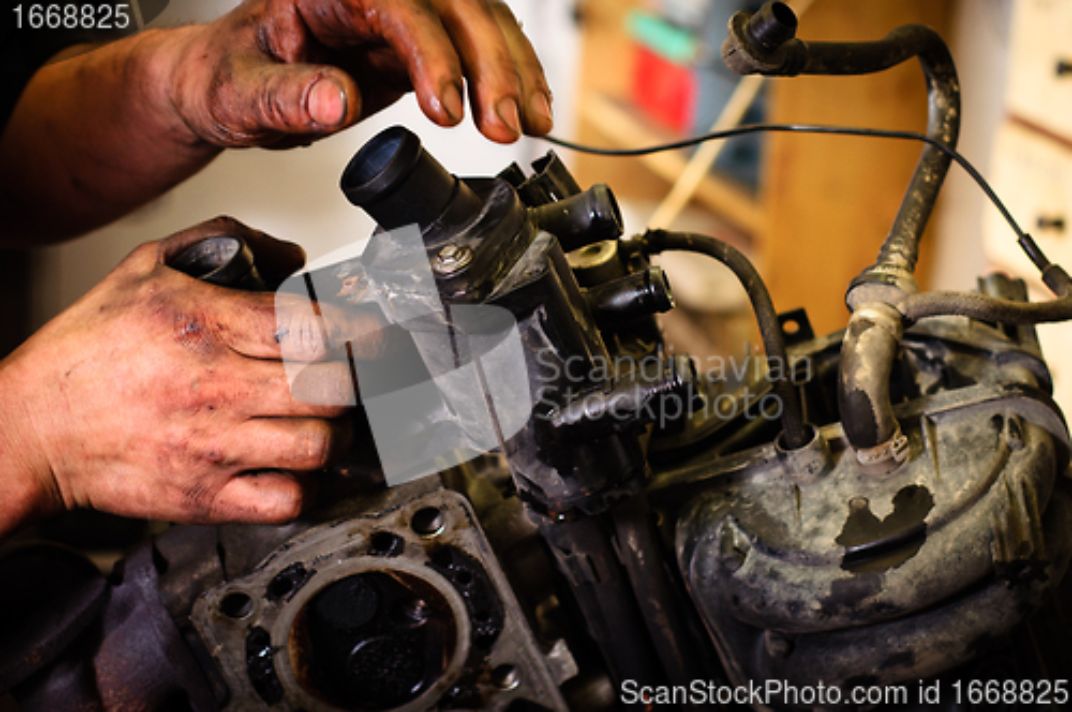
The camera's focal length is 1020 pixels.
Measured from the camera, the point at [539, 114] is 534 millimetres away.
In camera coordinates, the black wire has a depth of 560 millimetres.
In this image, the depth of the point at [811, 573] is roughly 474 millimetres.
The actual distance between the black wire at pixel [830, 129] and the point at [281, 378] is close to 323 millimetres.
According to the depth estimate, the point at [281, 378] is 501 millimetres from the camera.
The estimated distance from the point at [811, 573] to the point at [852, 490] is 47 millimetres.
